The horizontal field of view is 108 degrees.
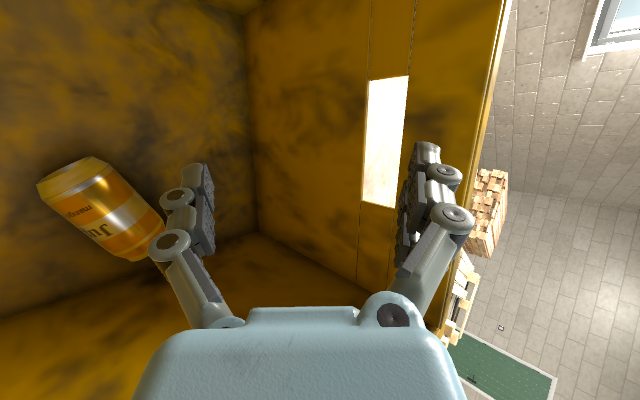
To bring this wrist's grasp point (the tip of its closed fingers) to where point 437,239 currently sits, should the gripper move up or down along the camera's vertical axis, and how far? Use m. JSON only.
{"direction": "down", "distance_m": 0.028}

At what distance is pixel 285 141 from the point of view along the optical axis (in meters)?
0.29

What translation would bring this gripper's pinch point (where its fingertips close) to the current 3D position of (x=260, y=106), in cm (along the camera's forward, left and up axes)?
(16.2, 7.1, 10.6)

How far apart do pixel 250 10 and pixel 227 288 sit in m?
0.32

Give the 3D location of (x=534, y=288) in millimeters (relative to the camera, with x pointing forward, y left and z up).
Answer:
(4502, -4089, -1687)

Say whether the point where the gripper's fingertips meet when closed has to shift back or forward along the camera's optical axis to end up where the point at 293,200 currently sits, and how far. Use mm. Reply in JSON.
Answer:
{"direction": "forward", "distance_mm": 156}

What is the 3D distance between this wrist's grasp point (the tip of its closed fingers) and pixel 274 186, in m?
0.19

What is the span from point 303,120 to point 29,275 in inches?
11.55

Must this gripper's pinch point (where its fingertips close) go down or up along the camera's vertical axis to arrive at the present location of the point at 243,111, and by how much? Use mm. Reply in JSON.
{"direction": "up", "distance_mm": 106}

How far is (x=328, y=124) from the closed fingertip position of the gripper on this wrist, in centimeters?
10.8

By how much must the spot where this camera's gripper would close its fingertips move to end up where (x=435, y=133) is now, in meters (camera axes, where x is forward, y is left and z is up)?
(0.022, -0.088, 0.032)

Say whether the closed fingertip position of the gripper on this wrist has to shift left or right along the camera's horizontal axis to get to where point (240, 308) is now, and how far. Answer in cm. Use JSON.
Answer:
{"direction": "left", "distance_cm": 6.8}

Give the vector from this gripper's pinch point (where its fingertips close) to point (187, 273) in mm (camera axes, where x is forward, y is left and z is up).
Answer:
(-63, 39, -41)

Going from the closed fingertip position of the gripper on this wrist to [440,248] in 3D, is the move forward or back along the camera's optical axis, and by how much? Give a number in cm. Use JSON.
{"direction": "back", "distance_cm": 6.8}

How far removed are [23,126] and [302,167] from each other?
0.24m

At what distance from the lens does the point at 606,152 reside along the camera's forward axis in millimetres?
3285

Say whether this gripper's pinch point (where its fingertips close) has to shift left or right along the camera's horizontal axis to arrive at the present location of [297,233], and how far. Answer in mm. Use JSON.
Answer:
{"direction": "left", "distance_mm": 23}

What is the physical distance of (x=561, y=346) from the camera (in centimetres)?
404.8

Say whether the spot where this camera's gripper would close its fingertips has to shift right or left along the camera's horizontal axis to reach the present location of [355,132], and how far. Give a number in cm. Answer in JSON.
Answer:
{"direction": "right", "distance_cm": 3.9}

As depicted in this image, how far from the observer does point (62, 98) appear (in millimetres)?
206
